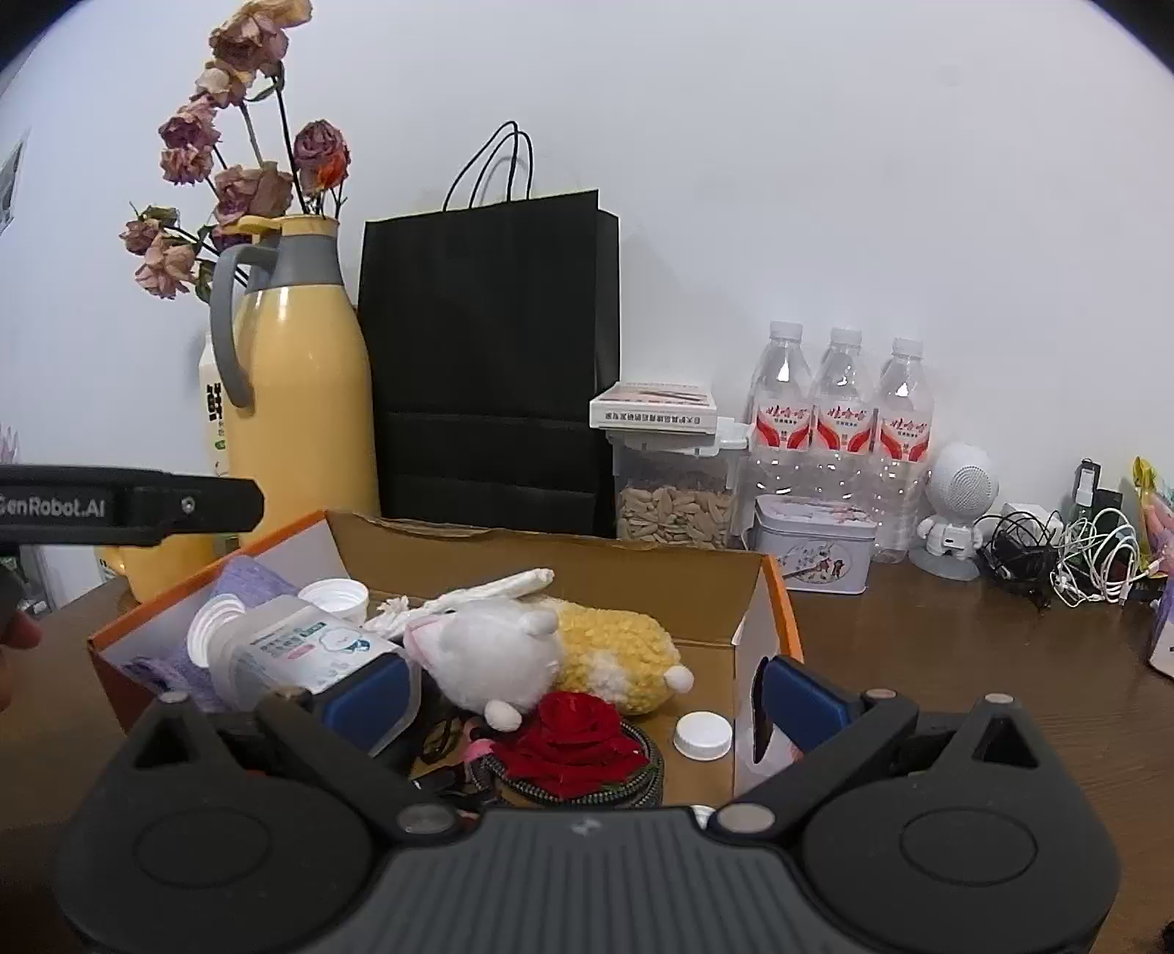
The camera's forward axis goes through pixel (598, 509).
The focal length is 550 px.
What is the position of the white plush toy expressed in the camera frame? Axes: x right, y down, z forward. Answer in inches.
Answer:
[-1.4, 1.9, 7.9]
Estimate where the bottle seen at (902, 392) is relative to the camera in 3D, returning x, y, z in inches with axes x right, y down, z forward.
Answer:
[11.9, -5.2, 17.7]
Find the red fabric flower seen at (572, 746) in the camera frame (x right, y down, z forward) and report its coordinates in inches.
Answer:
[-0.2, 3.3, 7.9]
